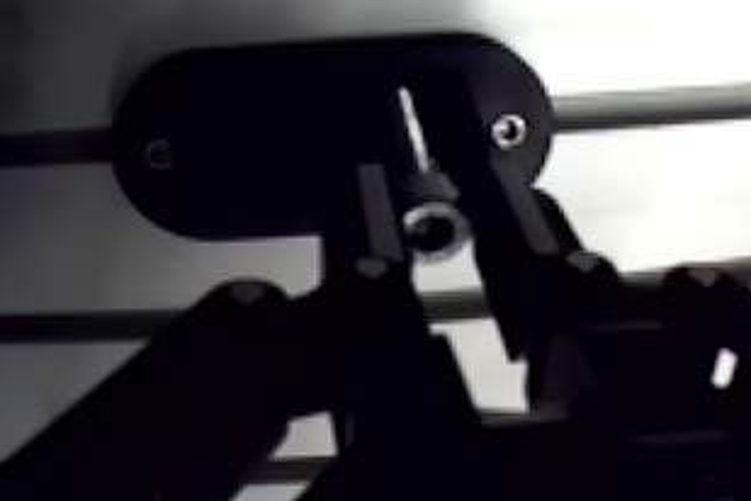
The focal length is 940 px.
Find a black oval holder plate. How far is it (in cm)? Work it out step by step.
Pixel: (251, 122)
Edges: (113, 151), (552, 121)
Apparent span = √((552 - 113)² + (151 - 121)²) = 440 px
True span ≈ 10.4 cm
Depth = focal length × true span / apparent span = 940 × 10.4 / 440 = 22.2 cm
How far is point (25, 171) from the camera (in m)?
0.23
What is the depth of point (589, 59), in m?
0.22
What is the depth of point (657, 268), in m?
0.23
